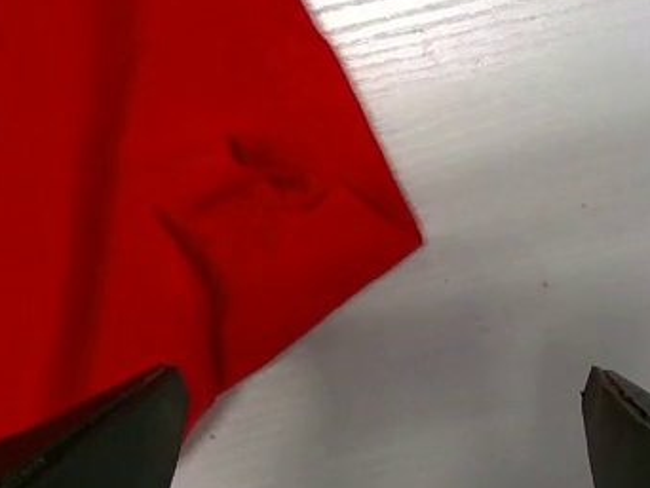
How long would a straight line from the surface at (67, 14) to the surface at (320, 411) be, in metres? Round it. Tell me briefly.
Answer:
The surface at (67, 14) and the surface at (320, 411) are 0.12 meters apart.
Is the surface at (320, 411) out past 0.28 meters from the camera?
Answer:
No
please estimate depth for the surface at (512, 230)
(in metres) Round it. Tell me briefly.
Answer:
Looking through the camera, the surface at (512, 230) is about 0.19 meters away.
